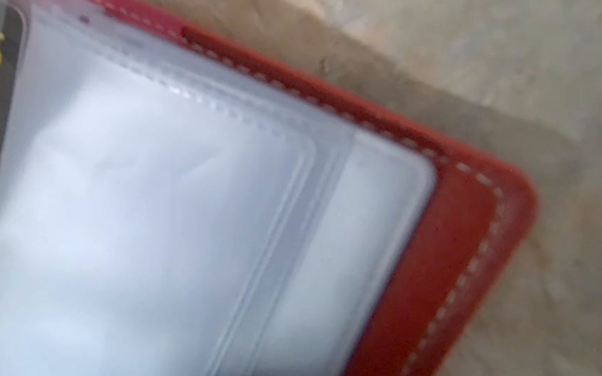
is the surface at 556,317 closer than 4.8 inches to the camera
yes

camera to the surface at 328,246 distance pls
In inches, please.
3.3 inches

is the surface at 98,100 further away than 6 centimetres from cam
yes

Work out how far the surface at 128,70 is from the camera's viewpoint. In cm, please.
8.2 centimetres

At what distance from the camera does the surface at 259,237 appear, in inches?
3.4 inches

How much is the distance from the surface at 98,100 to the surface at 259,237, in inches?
1.5 inches

